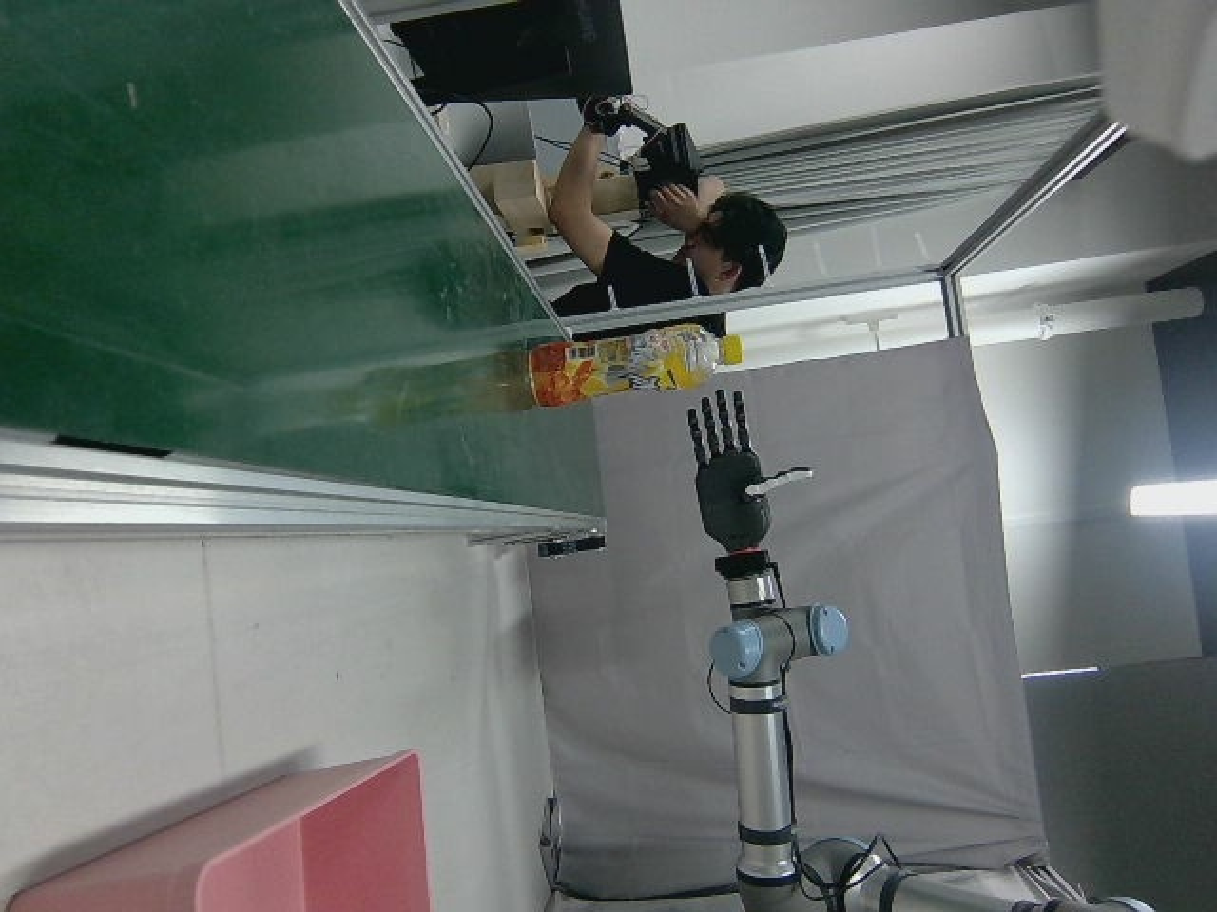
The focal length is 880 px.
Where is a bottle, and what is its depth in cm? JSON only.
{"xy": [677, 356], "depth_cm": 97.2}
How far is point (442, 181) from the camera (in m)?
0.62
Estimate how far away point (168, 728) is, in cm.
55.9
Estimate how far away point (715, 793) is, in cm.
172.0
